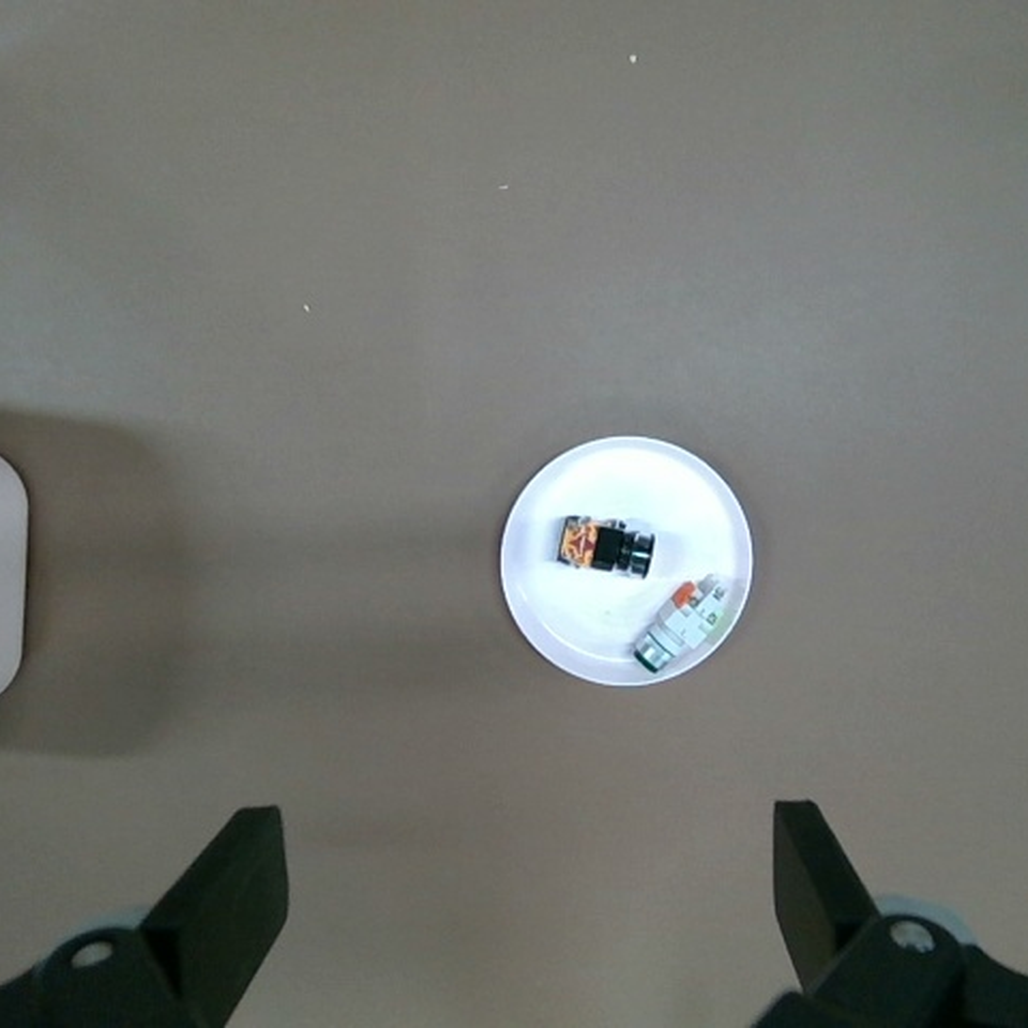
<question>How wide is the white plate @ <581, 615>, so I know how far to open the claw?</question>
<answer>approximately 18.5 cm</answer>
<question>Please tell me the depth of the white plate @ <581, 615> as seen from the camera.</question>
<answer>approximately 62.5 cm</answer>
